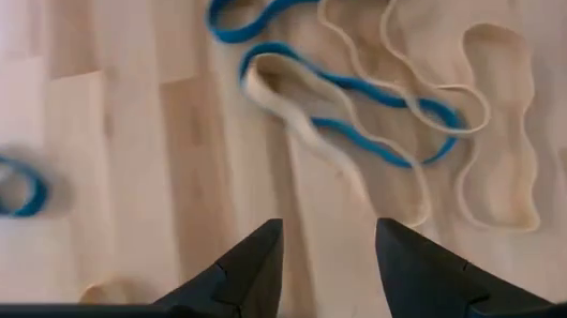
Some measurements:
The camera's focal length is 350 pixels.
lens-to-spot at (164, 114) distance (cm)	25.6
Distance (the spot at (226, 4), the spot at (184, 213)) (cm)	15.7
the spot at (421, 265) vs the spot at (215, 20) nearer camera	spot at (421, 265)
